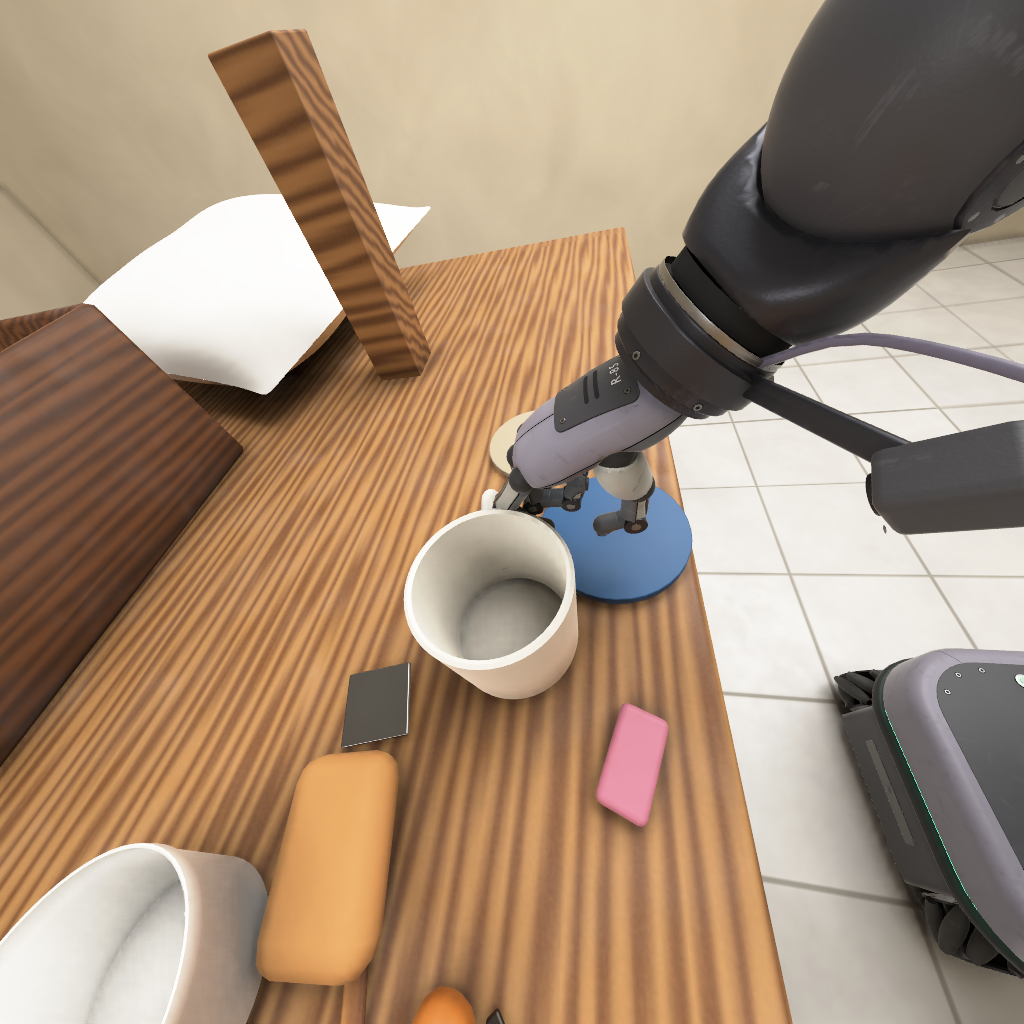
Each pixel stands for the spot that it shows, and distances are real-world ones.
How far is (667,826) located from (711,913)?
0.031 meters

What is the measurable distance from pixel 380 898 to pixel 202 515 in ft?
1.307

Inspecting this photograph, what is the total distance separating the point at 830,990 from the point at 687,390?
0.991m

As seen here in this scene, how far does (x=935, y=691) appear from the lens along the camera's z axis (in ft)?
1.829

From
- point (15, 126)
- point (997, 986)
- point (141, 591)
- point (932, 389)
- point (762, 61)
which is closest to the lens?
point (141, 591)

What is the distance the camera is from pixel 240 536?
1.198 ft

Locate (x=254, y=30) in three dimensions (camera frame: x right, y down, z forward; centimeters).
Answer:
(-99.4, -185.8, 139.2)

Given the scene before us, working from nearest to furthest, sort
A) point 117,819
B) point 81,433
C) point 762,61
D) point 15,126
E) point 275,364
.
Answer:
point 117,819 < point 81,433 < point 275,364 < point 762,61 < point 15,126

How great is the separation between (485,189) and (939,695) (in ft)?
7.450

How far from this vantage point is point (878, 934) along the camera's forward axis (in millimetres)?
580

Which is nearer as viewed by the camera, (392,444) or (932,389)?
(392,444)

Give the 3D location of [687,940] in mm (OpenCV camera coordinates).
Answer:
(77, 187, 157)

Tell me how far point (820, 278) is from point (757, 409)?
1.484 metres

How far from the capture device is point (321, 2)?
4.339 ft

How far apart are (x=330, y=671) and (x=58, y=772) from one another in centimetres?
20.1

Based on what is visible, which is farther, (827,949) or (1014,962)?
(827,949)

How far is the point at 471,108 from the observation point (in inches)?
58.81

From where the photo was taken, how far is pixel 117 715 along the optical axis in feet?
0.895

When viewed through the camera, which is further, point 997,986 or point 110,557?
point 997,986

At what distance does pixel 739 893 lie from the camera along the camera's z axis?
163 mm

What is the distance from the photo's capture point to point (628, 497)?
18.3 cm

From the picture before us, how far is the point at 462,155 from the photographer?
5.288ft

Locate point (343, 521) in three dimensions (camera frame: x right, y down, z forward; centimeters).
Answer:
(-16.4, 0.9, 35.0)
